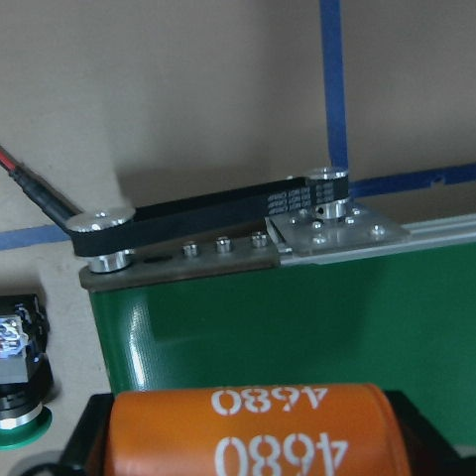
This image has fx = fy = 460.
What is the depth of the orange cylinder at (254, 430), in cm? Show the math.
Real size ≈ 7.9 cm
Endpoints: (109, 430), (400, 430)
Apparent size = 400 - 109 = 291 px
Depth = focal length × real size / apparent size = 460 × 7.9 / 291 = 12.5 cm
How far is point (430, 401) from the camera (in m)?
0.207
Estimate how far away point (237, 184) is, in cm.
24.5
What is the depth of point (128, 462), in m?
0.121
